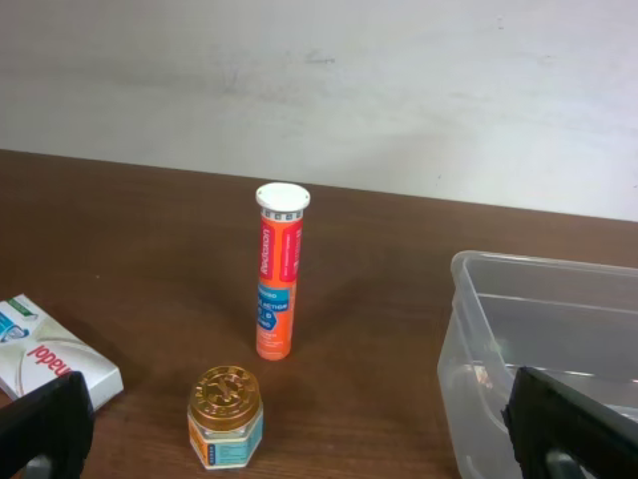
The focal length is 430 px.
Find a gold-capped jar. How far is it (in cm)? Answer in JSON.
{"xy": [225, 401], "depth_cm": 23.8}
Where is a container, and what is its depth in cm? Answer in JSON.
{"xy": [281, 197], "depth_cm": 27.7}
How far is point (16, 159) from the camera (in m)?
0.63
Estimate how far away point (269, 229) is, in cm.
28.0
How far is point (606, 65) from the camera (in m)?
0.52
